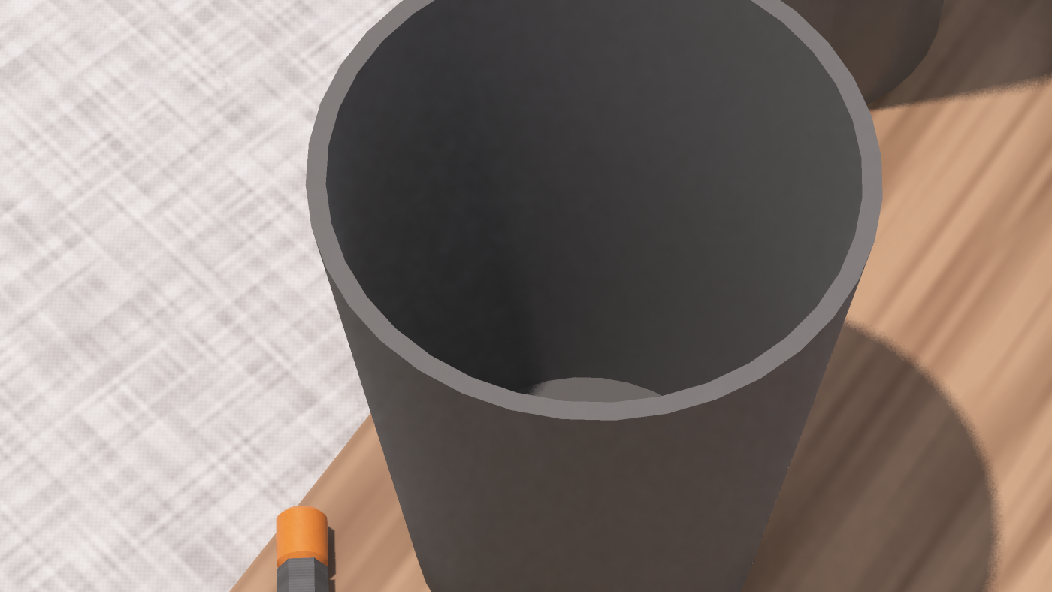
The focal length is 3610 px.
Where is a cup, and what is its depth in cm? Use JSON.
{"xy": [591, 276], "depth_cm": 61.9}
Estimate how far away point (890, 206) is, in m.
0.665
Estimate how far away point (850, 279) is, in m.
0.527
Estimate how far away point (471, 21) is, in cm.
56.3
